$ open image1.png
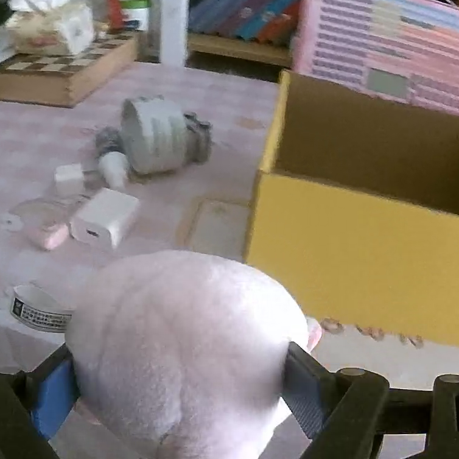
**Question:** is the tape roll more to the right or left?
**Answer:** left

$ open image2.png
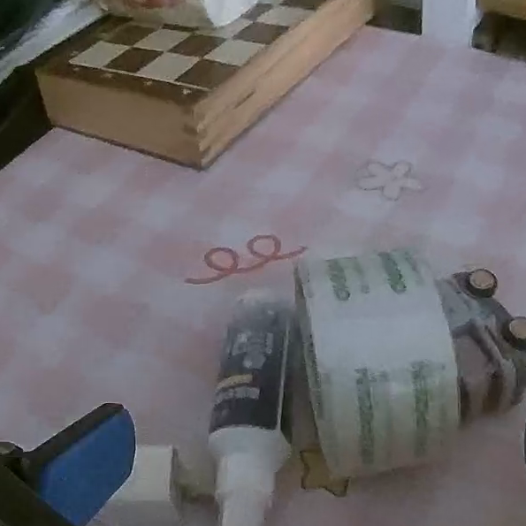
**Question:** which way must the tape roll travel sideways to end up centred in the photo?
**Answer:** left

